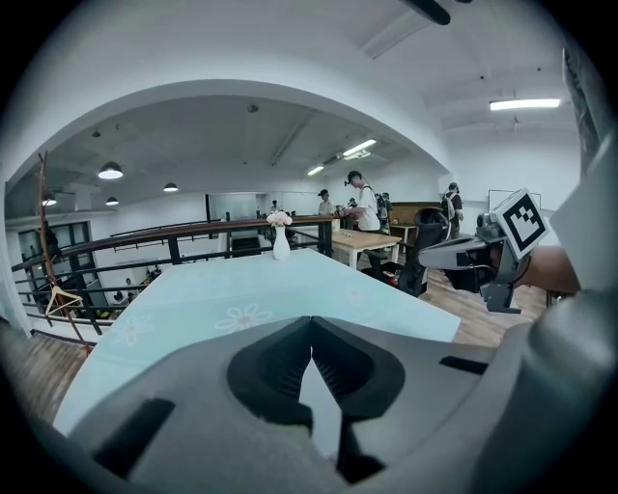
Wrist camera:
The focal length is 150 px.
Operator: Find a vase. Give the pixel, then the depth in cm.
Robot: (279,243), 85.0 cm
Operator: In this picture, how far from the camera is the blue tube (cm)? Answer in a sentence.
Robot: The camera can't see the blue tube from here.
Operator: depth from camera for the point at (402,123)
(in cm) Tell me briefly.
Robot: Approximately 148.4 cm.
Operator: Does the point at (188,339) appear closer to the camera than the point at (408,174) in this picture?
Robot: yes
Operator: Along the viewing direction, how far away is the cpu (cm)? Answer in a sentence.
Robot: I can't tell, because I don't see any cpu.
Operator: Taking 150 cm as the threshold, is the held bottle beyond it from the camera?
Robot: This image doesn't seem to have a held bottle in it.
